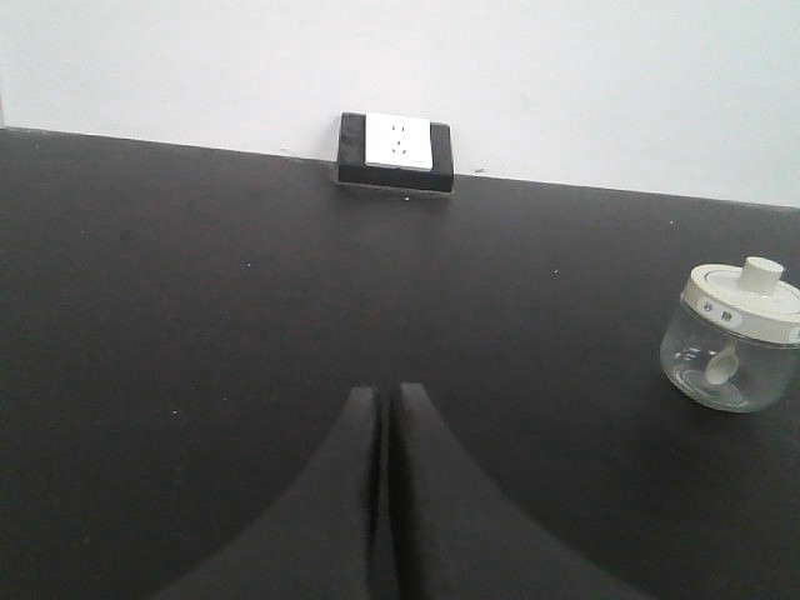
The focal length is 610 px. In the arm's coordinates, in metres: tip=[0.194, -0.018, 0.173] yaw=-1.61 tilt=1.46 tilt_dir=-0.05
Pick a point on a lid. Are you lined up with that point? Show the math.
Lid: at (745, 299)
Going straight down, the gripper lands: below the image
Gap right in the image: about 0.247 m
Gap up in the image: about 0.250 m
Image right, in the arm's axes = (cos(yaw), sin(yaw)) = (cos(-1.61), sin(-1.61)) = (-0.039, -0.999)
Image up, in the arm's axes = (-sin(yaw), cos(yaw)) = (0.999, -0.039)
Move = gap right * image right + gap up * image up = 0.247 * (-0.039, -0.999) + 0.250 * (0.999, -0.039) = (0.240, -0.257) m
Target = tip + move = (0.194, -0.018) + (0.240, -0.257) = (0.434, -0.275) m
Distance to move = sqrt(0.240^2 + (-0.257)^2) = 0.352 m
Lined up (within 0.02 m)? 0.352 >= 0.02, so no
